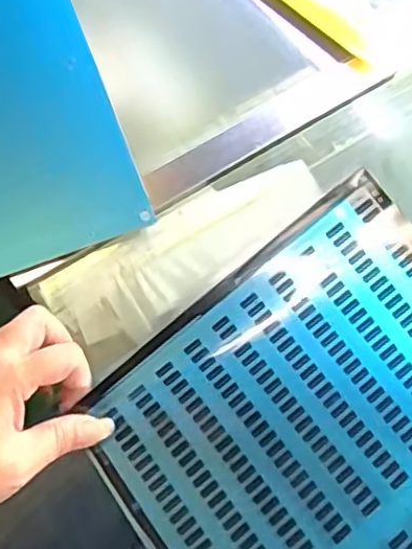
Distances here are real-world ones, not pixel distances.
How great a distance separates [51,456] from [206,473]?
0.091 m

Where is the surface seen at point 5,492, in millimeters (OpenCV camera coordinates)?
(-108, 116, 360)

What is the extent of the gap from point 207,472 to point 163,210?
181 mm

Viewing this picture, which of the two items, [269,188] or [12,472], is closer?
[12,472]

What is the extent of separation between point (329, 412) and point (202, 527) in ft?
0.325

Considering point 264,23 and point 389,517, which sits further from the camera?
point 264,23

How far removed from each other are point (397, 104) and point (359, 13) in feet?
0.294

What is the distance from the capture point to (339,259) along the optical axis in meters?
0.392

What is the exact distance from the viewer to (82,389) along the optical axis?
39.7cm

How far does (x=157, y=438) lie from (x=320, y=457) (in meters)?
0.098

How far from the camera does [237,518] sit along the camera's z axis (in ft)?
1.280

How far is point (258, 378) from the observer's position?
0.403m

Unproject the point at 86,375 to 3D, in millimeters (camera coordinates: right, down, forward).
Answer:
(-72, 60, 396)

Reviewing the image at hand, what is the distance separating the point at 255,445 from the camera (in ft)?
1.313

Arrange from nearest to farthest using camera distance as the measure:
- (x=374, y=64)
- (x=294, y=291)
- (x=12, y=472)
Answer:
1. (x=12, y=472)
2. (x=294, y=291)
3. (x=374, y=64)

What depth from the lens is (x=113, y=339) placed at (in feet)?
1.455

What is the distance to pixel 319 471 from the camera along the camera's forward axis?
394mm

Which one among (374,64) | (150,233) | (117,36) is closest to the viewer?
(150,233)

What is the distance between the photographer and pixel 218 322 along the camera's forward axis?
399mm

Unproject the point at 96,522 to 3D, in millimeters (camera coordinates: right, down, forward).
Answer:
(-85, 190, 524)

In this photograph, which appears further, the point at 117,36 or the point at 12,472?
the point at 117,36

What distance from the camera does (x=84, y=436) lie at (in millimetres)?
397

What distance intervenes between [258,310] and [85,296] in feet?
0.410
